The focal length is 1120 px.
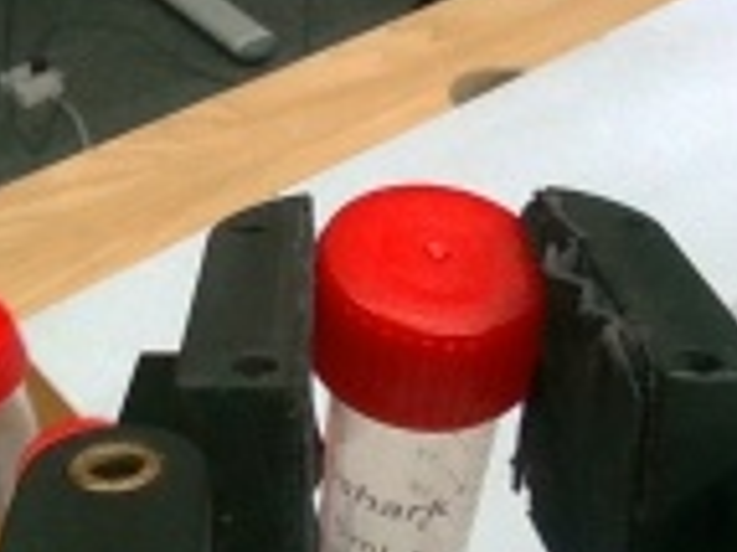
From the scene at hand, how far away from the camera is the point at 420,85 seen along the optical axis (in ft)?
1.79

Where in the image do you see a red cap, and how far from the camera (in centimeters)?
(414, 410), 9.1 centimeters

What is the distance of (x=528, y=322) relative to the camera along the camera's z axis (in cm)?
9.1

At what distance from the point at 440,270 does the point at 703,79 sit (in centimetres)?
46.5

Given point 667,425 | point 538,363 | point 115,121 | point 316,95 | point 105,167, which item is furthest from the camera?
point 115,121

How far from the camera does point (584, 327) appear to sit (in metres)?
0.09

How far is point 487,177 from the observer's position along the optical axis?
45.7 cm

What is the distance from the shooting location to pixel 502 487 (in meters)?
0.34

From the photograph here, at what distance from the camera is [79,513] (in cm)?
6.5

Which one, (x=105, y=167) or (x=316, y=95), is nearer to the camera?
(x=105, y=167)

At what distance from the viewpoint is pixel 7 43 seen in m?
1.70

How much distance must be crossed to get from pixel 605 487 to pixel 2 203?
41.6 centimetres

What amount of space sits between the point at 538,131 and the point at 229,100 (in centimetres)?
14.7

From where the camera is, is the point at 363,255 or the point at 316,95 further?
the point at 316,95

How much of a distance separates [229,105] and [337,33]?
4.102 ft

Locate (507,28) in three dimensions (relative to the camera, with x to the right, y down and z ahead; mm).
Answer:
(72, -130, 589)

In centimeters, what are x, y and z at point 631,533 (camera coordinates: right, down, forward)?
(1.8, 1.8, 7.8)

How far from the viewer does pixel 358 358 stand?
3.52 inches
